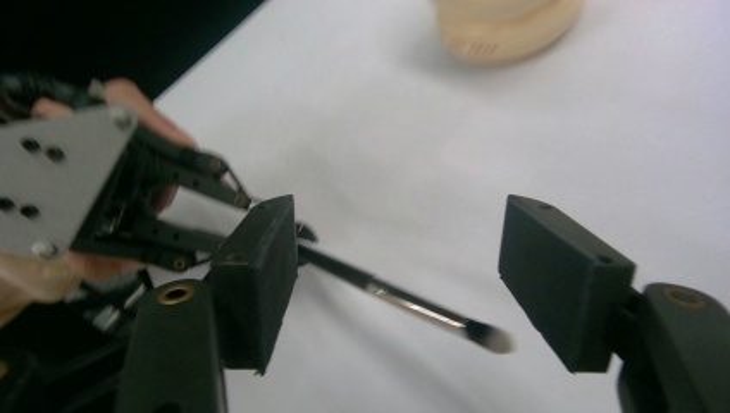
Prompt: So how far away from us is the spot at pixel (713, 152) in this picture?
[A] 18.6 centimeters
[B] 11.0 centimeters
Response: [A]

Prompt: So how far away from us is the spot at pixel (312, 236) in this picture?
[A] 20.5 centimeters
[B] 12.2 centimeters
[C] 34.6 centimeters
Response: [A]

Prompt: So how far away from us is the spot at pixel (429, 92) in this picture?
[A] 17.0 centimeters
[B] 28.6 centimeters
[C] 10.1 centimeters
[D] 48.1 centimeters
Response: [B]

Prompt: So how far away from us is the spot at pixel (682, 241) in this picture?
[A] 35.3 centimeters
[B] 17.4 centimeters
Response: [B]

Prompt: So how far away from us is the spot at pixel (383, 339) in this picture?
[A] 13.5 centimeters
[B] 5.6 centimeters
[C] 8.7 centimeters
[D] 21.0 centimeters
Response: [D]

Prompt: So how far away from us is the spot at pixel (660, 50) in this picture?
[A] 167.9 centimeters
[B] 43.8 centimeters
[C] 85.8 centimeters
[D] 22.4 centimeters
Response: [D]

